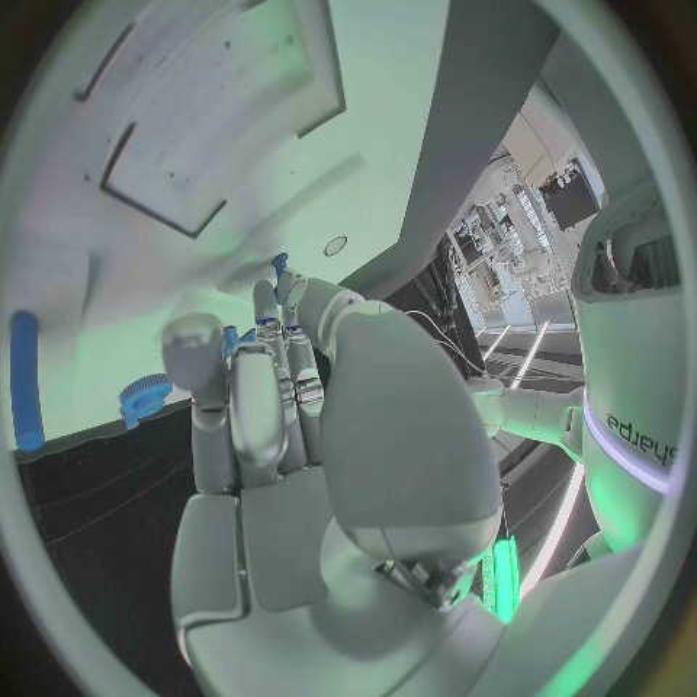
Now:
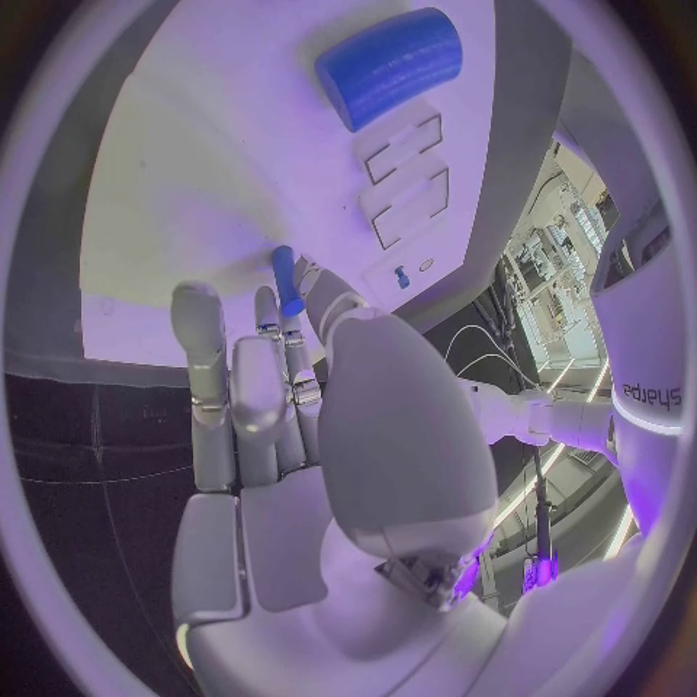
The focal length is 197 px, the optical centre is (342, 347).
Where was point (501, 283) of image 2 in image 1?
[443, 262]
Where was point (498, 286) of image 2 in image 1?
[439, 264]
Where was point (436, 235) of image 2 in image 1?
[346, 196]
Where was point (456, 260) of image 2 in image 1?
[388, 236]
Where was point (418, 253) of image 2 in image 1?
[316, 229]
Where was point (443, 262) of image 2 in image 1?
[367, 239]
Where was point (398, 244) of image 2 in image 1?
[261, 218]
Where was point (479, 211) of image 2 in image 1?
[426, 160]
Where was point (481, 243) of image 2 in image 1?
[424, 213]
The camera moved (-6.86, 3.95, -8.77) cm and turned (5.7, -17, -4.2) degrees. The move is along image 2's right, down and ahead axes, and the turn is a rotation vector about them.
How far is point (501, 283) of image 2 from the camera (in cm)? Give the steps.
In image 1: (443, 262)
Lens distortion: too large to triangulate
Estimated depth ~ 56.1 cm
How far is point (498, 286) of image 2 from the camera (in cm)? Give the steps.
In image 1: (439, 264)
Lens distortion: too large to triangulate
Estimated depth ~ 58.8 cm
